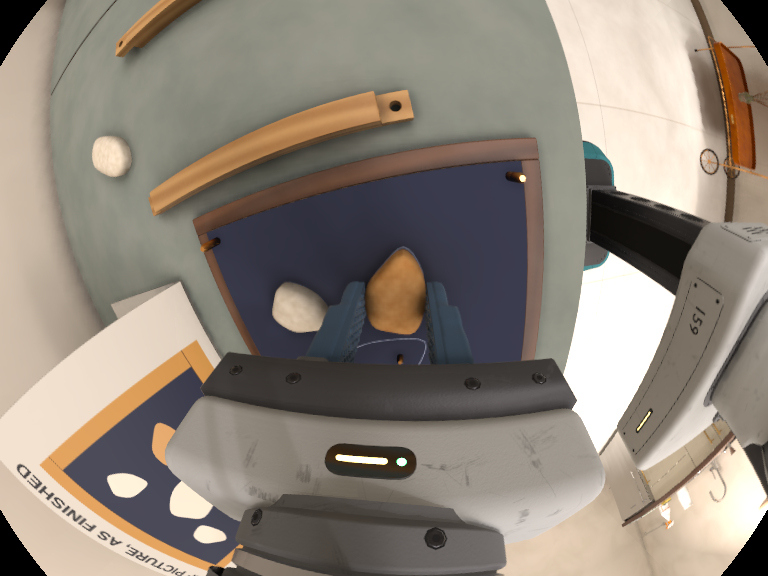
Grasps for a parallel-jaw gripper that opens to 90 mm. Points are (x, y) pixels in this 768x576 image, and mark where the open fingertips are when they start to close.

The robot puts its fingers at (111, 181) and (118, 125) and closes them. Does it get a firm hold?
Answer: Yes

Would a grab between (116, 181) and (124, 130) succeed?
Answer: Yes

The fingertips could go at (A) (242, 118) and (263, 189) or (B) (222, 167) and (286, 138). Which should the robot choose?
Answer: A

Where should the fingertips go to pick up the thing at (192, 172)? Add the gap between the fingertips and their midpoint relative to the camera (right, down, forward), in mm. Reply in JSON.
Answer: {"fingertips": [[241, 128], [254, 182]], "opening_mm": 41, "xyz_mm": [-91, -89, 147]}

